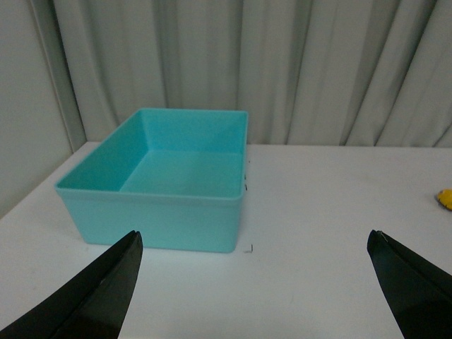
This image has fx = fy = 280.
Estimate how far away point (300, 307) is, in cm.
35.2
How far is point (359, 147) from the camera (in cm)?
73.1
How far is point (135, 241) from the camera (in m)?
0.10
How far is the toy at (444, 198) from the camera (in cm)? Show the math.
Actual size ≈ 3.4 cm
Endpoints: (444, 189), (444, 207)
Size in the image = 207 − 189 = 18 px
Depth = focal length × actual size ÷ size in the image = 280 × 3.4 ÷ 18 = 52.9 cm
